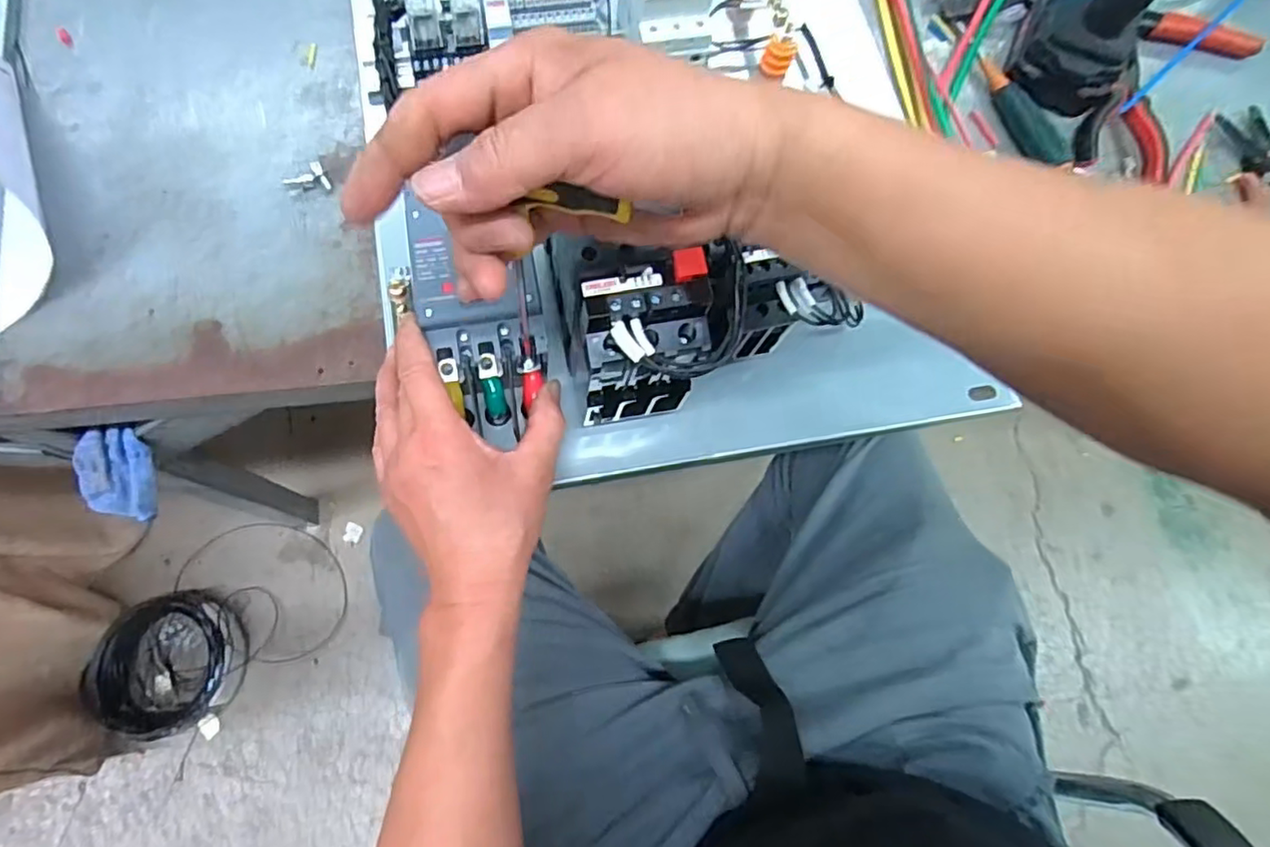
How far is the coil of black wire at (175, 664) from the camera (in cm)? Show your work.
Edge pixels: (85, 665), (247, 664)
Physical span ≈ 23.5 cm
Apparent span = √((247 − 85)² + (665 − 664)²) = 162 px
Focal length ≈ 640 px
Depth = focal length × physical span ÷ apparent span = 640 × 23.5 ÷ 162 = 92.8 cm
